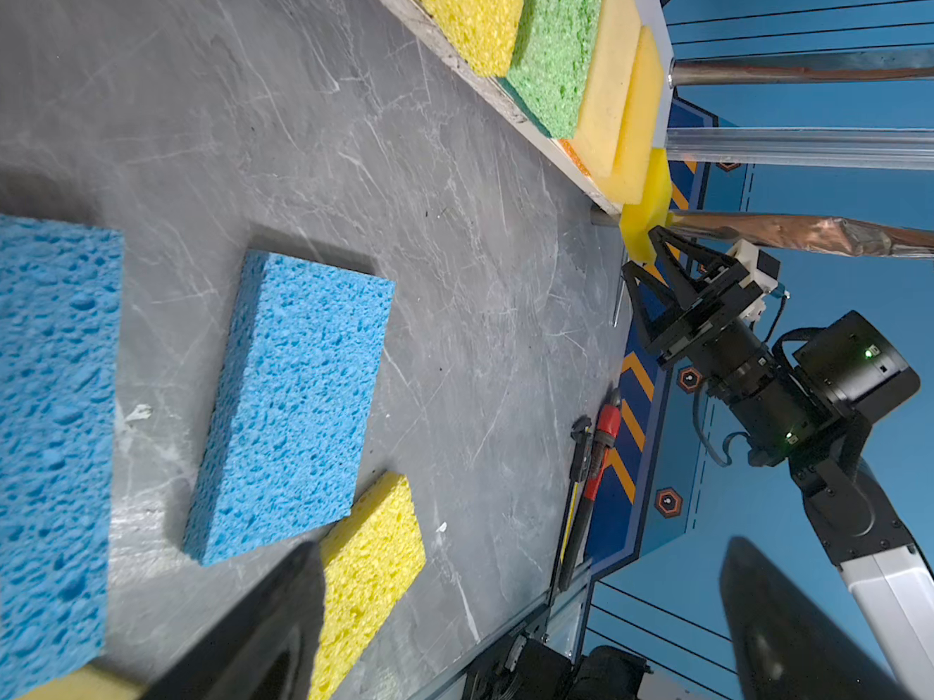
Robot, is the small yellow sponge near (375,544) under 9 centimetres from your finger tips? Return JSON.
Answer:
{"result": false}
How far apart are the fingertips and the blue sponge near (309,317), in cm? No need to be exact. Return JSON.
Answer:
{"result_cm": 16}
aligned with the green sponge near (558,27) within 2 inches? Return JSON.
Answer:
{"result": false}
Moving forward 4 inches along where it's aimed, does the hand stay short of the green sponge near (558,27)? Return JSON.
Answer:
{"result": true}
